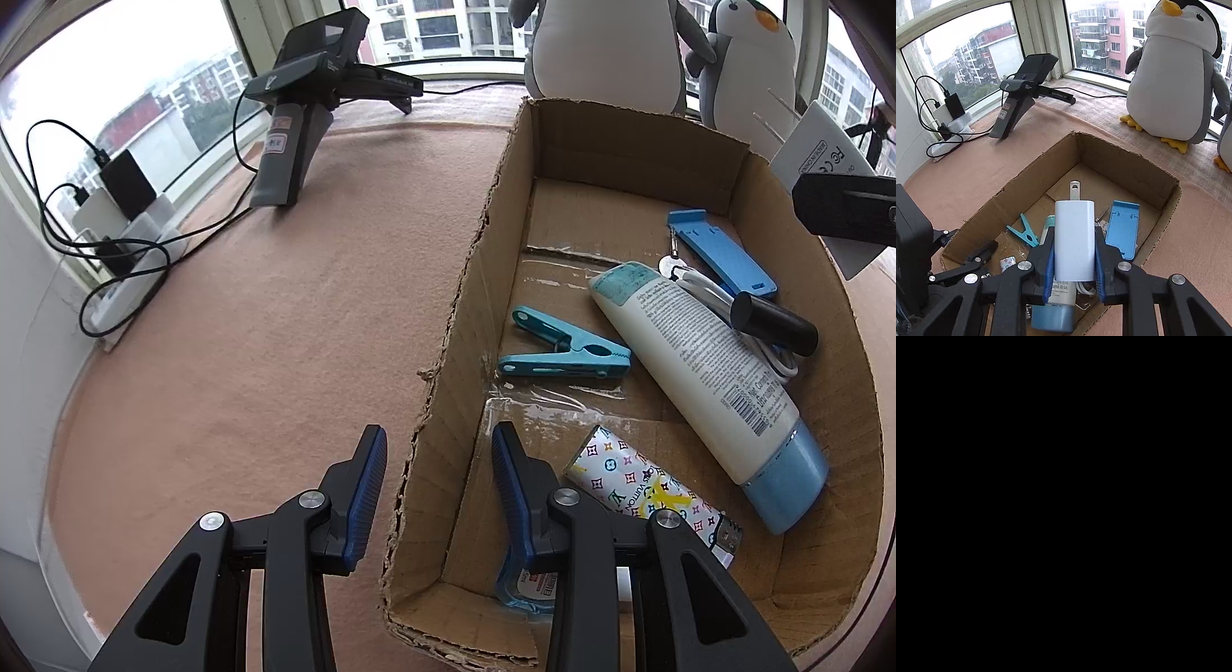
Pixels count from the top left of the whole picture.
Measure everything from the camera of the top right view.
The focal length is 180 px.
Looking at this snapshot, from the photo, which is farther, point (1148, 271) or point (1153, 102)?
point (1153, 102)

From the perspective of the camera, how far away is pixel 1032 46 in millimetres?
450

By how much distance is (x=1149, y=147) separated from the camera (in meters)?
0.293

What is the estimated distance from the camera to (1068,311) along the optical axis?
0.429 ft

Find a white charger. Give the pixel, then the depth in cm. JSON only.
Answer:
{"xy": [1074, 239], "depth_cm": 9.3}

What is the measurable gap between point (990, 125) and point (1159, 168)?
1.339ft

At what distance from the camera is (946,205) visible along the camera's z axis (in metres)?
0.286

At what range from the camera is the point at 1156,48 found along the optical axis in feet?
0.624

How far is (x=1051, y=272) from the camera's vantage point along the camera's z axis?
0.080 meters

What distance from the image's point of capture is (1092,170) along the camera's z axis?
0.893 ft

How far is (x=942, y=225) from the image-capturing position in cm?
25.9

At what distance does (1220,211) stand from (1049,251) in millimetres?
264

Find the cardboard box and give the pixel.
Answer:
(1170, 200)

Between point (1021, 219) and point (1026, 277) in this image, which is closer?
point (1026, 277)

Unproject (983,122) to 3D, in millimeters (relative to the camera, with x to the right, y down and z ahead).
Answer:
(-224, -132, 455)

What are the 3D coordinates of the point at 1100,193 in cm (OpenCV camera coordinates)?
(5.1, 3.4, 24.3)

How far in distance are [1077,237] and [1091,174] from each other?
0.179 meters

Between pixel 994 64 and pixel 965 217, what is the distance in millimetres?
465

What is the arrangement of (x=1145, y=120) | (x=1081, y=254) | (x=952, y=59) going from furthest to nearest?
(x=952, y=59) → (x=1145, y=120) → (x=1081, y=254)
